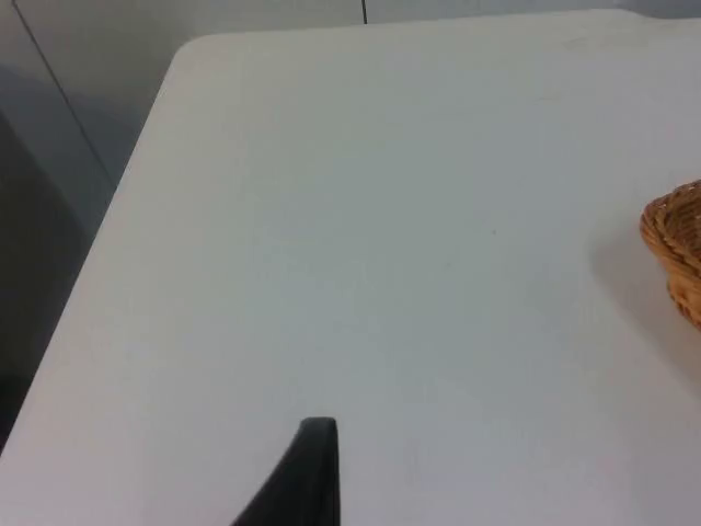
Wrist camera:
For the surface at (380, 71) versus the surface at (278, 481), closer to the camera is the surface at (278, 481).
For the surface at (79, 329) versus the surface at (128, 101), closer to the camera is the surface at (79, 329).
For the surface at (158, 39) versus the surface at (480, 72), closer to the camera is the surface at (480, 72).
The camera is separated from the surface at (202, 130) by 0.690 m.
The surface at (158, 39) and the surface at (278, 481) are 0.838 m apart.
Going straight from the surface at (480, 72) to the surface at (380, 71) covers 0.105 m.
The distance separating the surface at (128, 101) and the surface at (79, 329) is roughly 0.507 m.
